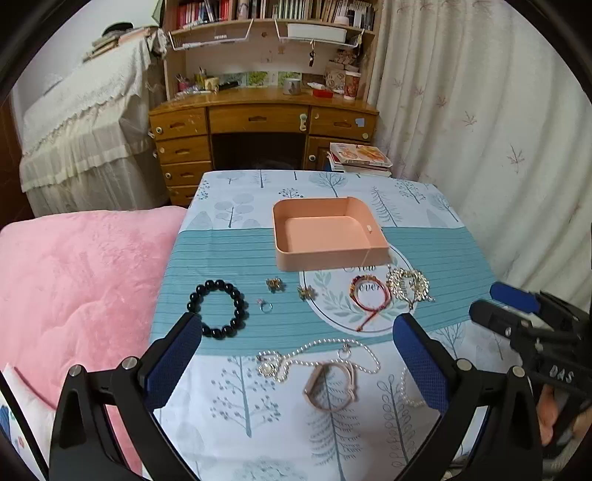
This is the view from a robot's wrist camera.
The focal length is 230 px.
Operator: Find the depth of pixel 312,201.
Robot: about 41.4 cm
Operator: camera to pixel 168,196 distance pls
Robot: about 135.2 cm
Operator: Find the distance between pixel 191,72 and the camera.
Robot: about 105.9 cm
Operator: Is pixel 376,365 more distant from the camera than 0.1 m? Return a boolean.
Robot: true
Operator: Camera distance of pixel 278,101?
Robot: about 89.9 cm
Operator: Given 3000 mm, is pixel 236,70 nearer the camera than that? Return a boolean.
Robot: true
